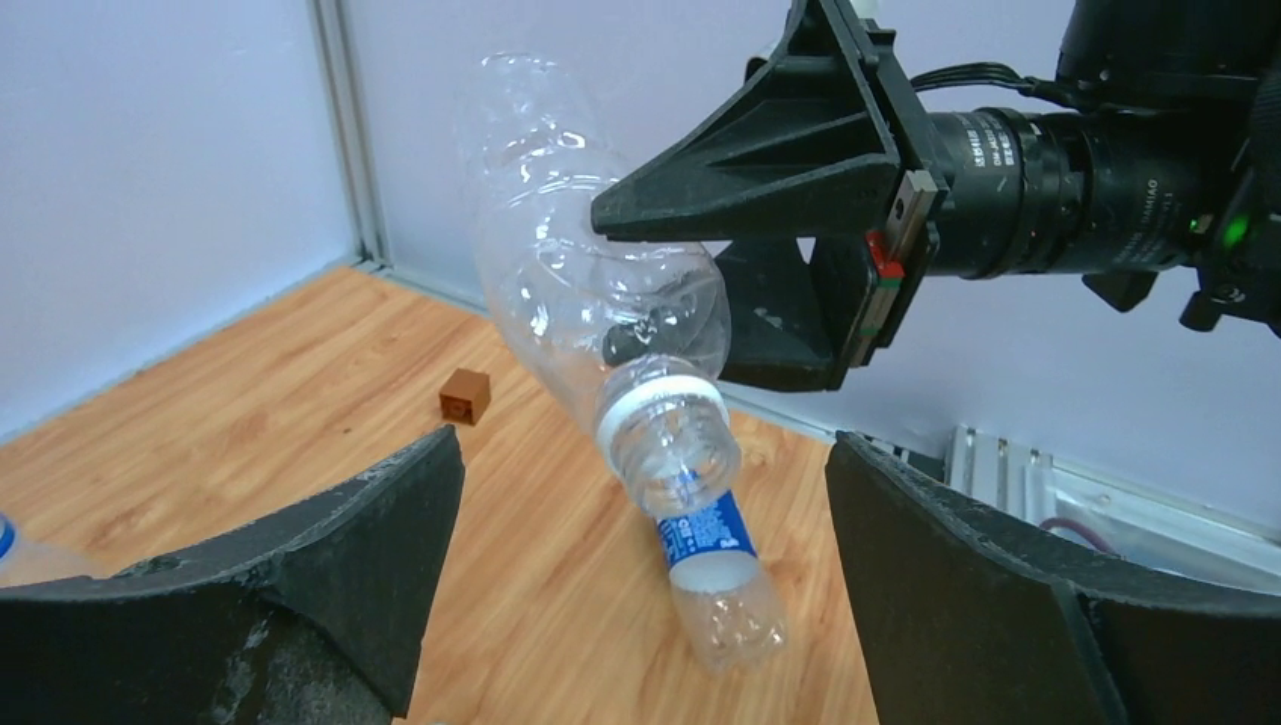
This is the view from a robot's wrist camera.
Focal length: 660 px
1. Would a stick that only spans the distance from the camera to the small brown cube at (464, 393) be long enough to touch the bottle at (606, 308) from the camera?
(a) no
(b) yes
b
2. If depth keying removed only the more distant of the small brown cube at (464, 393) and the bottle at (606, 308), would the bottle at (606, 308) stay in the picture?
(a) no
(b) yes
b
